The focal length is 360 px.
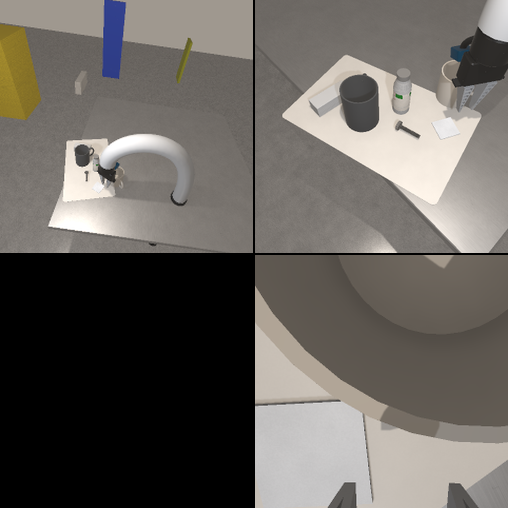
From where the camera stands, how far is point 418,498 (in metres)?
0.16

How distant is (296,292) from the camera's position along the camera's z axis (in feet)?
0.22

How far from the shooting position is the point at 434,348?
0.363 ft

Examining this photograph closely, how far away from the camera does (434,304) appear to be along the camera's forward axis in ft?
0.44

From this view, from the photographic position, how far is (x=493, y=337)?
0.11 meters

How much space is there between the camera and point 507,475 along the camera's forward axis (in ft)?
0.52

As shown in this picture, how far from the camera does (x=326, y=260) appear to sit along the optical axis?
0.11 m

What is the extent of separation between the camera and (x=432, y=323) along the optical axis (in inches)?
5.33

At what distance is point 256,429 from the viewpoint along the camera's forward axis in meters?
0.15
